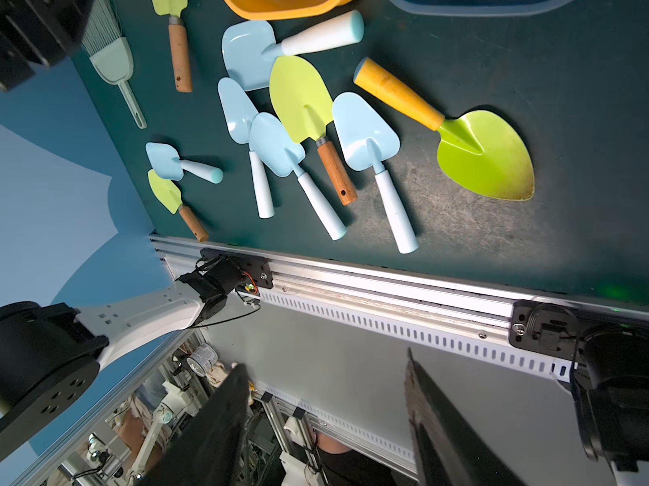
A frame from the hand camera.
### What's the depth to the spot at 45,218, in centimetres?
Around 54.7 cm.

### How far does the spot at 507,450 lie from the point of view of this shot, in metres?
The spot at 507,450 sits about 0.490 m away.

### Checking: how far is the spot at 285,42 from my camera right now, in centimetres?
About 30.3 cm from the camera.

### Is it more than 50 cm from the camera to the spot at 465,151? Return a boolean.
false

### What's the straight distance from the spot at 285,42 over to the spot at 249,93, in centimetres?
They're about 9.6 cm apart.

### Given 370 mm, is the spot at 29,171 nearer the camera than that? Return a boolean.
false

